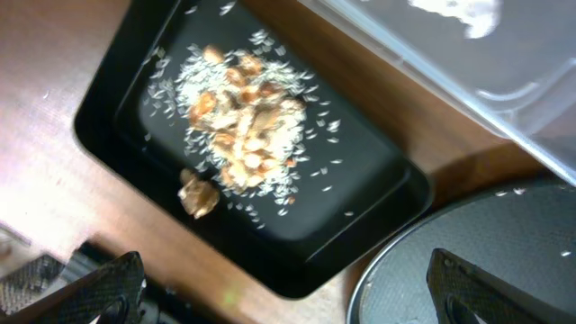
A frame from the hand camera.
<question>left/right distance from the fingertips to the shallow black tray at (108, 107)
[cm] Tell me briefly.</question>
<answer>About 16.7 centimetres left, I think.</answer>
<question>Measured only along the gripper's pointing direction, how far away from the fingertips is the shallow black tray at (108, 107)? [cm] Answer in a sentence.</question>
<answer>The shallow black tray at (108, 107) is 19.4 centimetres ahead.</answer>
